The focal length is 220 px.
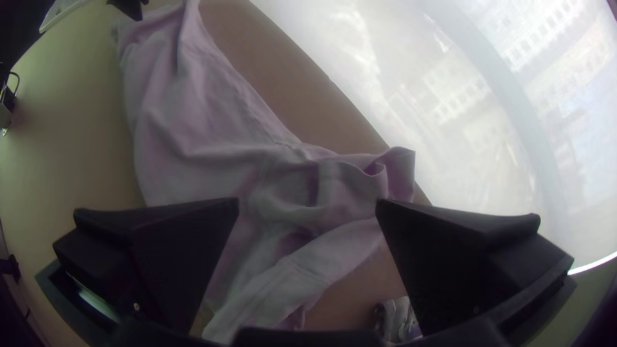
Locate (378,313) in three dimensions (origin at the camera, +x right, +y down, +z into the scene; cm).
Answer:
(8.8, 21.1, 21.0)

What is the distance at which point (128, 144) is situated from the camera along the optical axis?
0.22 metres

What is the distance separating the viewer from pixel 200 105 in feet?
0.81

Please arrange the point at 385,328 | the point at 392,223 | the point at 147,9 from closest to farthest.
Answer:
the point at 392,223, the point at 385,328, the point at 147,9

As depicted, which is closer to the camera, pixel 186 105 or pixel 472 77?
pixel 186 105

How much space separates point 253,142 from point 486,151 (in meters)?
0.50

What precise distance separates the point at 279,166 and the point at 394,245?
15.8 cm

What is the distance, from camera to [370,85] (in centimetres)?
40.1

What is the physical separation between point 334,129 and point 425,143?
8.20 inches

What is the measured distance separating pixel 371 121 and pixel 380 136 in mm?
31

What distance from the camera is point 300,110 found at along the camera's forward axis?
0.32m

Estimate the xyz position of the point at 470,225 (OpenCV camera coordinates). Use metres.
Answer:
(0.044, 0.021, 0.046)

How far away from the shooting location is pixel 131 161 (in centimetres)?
21.3

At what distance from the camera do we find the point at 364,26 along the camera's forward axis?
1.540ft

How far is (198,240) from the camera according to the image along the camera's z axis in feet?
0.21

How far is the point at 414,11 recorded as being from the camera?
387mm

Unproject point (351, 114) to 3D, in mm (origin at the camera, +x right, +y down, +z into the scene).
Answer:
(68, -53, 346)

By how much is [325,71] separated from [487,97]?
36.1 centimetres

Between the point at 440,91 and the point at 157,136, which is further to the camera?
the point at 440,91

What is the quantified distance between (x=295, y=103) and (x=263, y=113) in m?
0.06

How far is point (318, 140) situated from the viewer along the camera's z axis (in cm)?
30.7

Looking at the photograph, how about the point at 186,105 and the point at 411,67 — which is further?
the point at 411,67

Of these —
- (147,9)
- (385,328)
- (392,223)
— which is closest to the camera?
(392,223)
